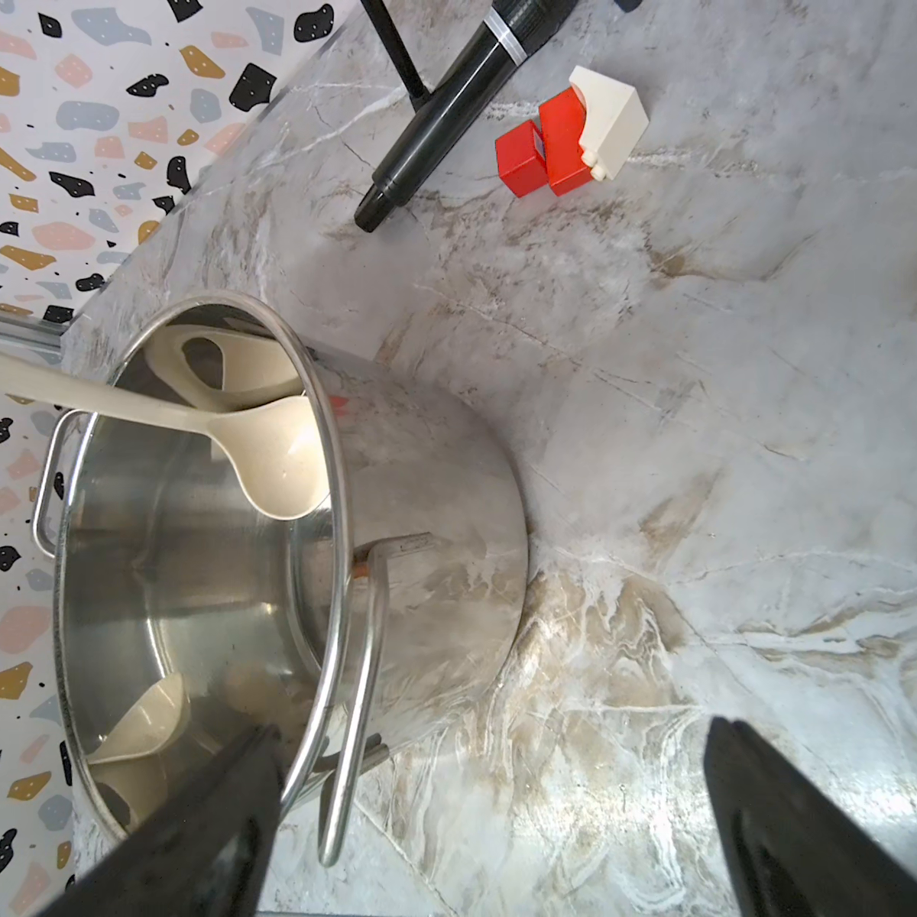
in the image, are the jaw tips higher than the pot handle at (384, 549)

No.

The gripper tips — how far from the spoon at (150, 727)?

Approx. 0.322 meters.

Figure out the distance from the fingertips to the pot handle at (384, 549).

Approx. 0.124 meters.

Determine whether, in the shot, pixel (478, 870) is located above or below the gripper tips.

Below.

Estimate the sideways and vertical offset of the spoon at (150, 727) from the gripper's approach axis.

0.214 meters left, 0.190 meters down.

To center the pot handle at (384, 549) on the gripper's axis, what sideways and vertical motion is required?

0.048 meters left, 0.037 meters down.

